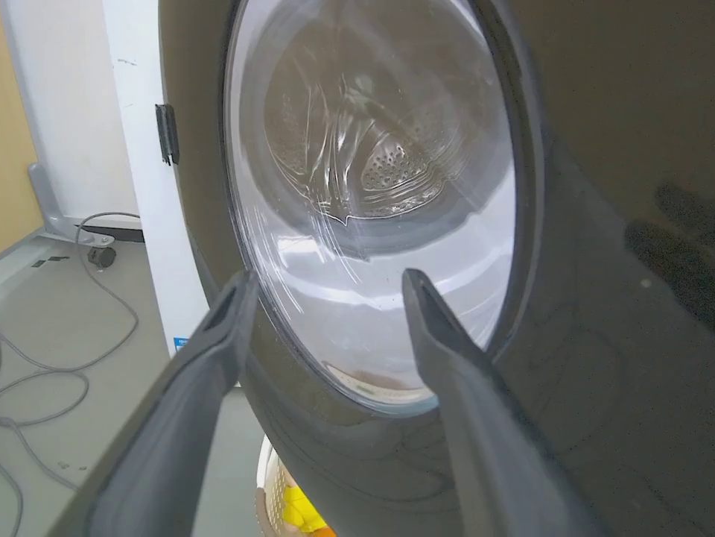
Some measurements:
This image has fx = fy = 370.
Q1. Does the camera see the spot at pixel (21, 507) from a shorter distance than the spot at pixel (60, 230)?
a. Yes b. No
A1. a

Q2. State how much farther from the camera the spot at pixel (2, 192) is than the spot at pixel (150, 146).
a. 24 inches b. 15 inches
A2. b

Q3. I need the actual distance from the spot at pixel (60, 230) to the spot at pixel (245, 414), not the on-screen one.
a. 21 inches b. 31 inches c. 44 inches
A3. b

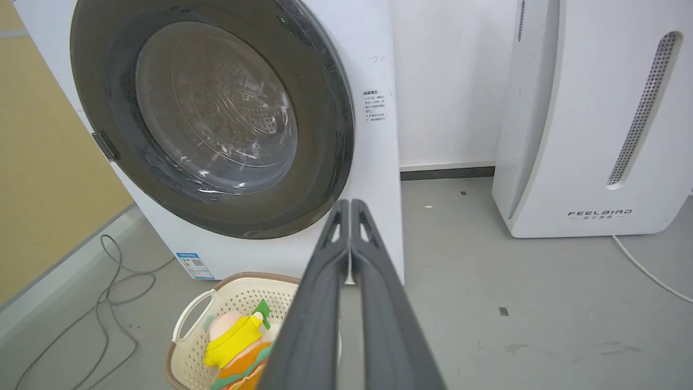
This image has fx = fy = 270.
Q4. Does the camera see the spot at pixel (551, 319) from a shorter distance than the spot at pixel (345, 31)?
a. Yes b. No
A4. b

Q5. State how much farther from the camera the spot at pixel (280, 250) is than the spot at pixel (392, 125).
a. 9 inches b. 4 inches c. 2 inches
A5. a

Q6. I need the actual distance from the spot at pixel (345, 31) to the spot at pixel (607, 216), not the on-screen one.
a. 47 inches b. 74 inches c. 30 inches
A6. c

